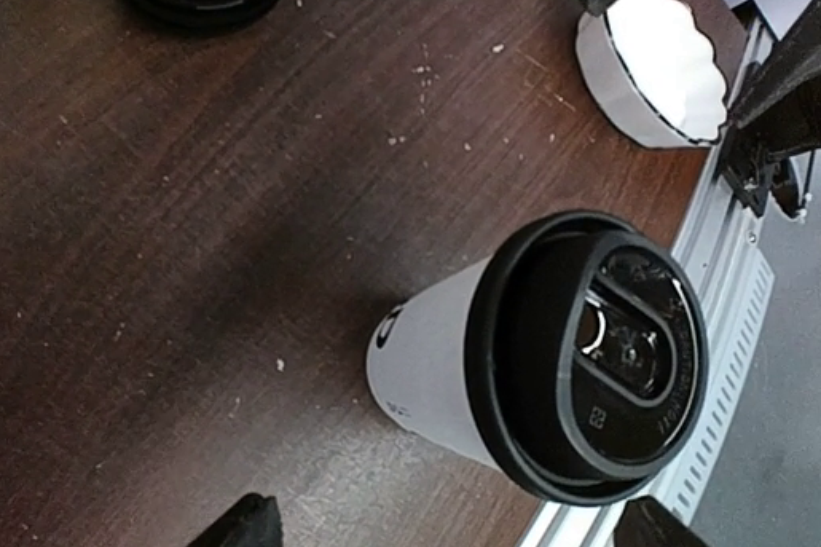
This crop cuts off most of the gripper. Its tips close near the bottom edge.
- Q: lateral offset of the coffee at pixel (558, 362) from the end effector's fingertips. Use mm. No need to be exact. Tell me briefly.
- 25 mm right.
- how far in front of the tool tip is the coffee at pixel (558, 362), along the approach
Use mm. No need to be exact. Answer in a sentence.
- I'd say 37 mm.
- up or down, end-effector frame, gripper line to the coffee at pixel (558, 362), how far
Use mm. No need to be exact. Tell me briefly.
- 13 mm up in the tool frame.
